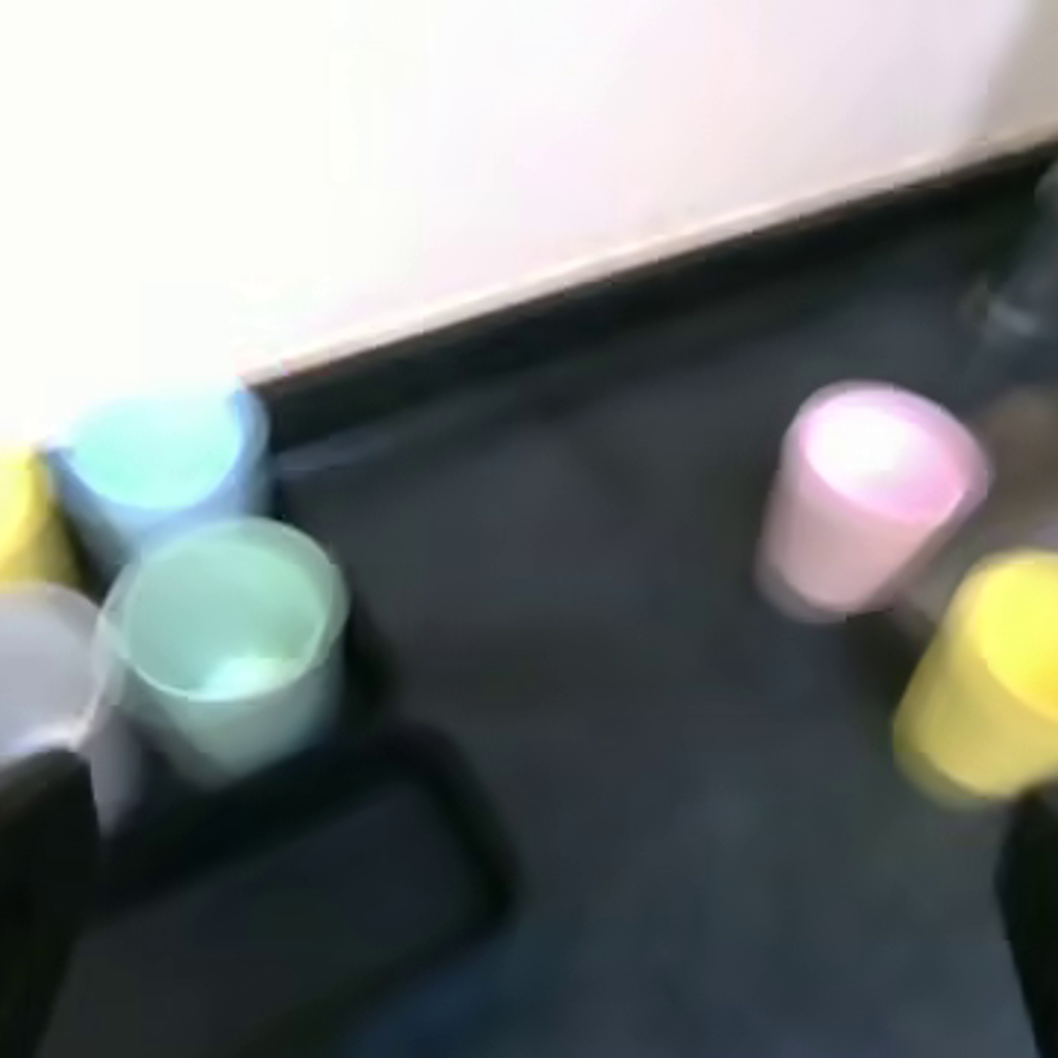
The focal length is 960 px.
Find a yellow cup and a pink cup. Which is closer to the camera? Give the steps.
Yellow cup: pixel (1024, 715), depth ≈ 33.1 cm
Pink cup: pixel (865, 442), depth ≈ 42.4 cm
Compare the depths: 33.1 < 42.4
Closer to the camera: yellow cup
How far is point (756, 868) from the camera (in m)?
0.370
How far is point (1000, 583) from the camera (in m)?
0.362
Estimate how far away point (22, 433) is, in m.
0.410
